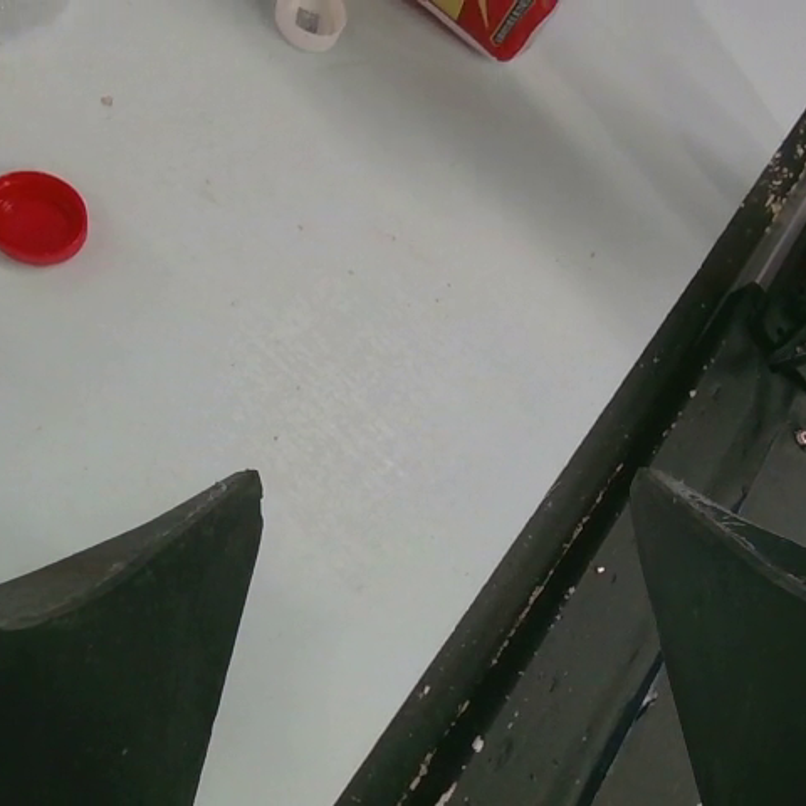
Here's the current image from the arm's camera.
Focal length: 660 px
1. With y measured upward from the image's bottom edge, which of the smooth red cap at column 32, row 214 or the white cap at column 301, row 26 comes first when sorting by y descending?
The white cap
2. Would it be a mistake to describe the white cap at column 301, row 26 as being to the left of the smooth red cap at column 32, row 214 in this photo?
Yes
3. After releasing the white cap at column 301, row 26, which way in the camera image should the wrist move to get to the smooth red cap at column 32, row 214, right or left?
Left
